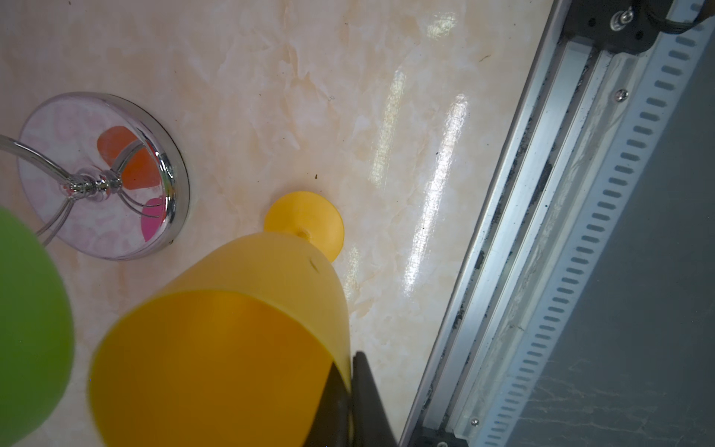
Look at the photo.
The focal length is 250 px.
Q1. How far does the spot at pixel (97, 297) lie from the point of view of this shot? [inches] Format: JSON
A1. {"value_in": 11.1}

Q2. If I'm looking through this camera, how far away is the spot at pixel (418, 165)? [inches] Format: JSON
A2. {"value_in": 9.4}

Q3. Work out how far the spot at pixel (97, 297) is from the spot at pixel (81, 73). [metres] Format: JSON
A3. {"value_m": 0.216}

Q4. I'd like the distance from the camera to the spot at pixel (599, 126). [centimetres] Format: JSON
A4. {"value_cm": 22.5}

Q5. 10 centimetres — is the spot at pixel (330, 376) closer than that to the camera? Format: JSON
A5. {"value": true}

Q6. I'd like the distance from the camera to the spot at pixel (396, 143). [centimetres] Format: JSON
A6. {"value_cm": 23.4}

